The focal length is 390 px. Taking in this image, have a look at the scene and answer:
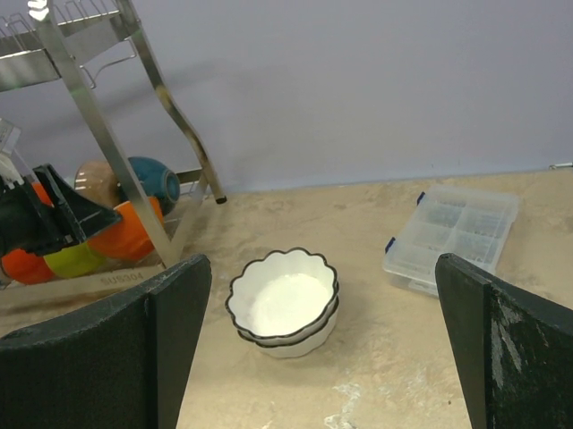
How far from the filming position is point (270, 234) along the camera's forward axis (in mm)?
690

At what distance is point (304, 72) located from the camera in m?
0.680

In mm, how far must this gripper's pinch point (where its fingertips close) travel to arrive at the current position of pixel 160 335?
64

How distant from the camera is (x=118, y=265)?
634 millimetres

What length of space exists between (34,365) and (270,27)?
2.214ft

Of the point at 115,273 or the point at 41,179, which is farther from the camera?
the point at 115,273

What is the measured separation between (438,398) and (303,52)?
557mm

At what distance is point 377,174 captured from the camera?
0.761 meters

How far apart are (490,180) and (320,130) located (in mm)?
321

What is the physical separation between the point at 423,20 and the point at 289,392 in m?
0.565

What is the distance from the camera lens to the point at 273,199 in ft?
2.555

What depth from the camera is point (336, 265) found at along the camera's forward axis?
587 mm

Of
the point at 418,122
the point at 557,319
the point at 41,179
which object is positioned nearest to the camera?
the point at 557,319

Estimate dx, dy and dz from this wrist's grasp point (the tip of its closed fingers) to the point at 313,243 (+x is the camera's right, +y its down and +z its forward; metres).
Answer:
(0.032, 0.030, 0.493)

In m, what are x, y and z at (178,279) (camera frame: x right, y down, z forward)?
(-0.032, 0.020, 0.122)

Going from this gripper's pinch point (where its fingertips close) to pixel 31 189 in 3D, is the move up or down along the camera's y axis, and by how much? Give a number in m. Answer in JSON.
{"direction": "up", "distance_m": 0.045}

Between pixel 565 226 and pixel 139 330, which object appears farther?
pixel 565 226

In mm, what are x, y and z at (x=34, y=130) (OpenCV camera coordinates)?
(-546, -182, 905)

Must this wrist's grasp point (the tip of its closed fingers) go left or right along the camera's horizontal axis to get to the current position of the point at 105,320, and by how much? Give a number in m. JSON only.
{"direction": "left", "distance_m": 0.053}

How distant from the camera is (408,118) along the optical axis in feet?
2.233

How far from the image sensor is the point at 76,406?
74mm

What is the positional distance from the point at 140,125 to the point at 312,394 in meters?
0.644

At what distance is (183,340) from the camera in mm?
126

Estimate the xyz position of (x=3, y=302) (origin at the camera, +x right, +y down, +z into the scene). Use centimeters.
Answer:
(-43.7, 13.7, 64.3)

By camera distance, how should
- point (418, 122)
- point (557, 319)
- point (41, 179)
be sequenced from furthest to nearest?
point (418, 122)
point (41, 179)
point (557, 319)

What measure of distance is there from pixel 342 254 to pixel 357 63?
12.63 inches
